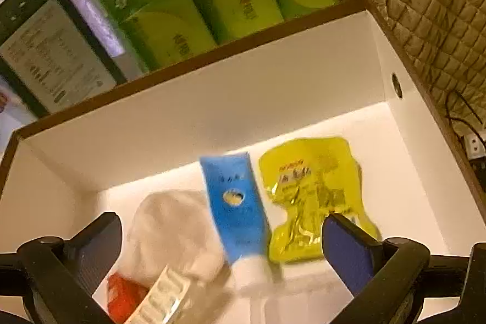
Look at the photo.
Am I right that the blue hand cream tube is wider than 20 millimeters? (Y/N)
Y
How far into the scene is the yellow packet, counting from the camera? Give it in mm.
~321 millimeters
